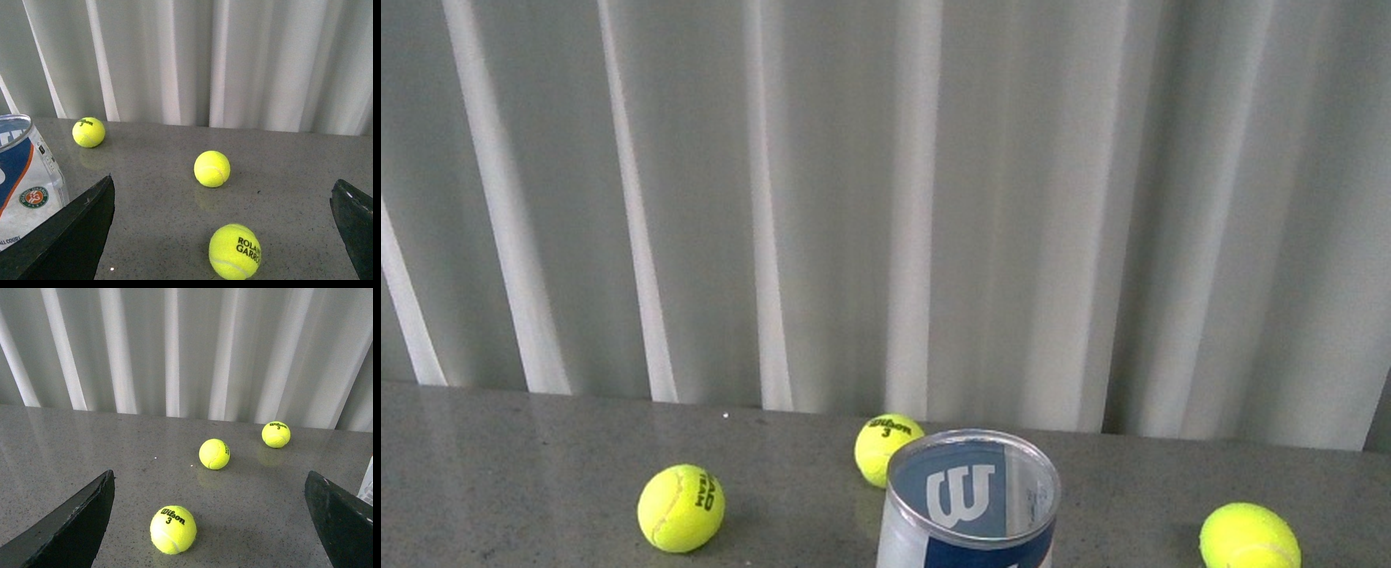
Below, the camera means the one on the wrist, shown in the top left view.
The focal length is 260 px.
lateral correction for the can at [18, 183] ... Left.
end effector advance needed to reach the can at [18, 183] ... 106 millimetres.
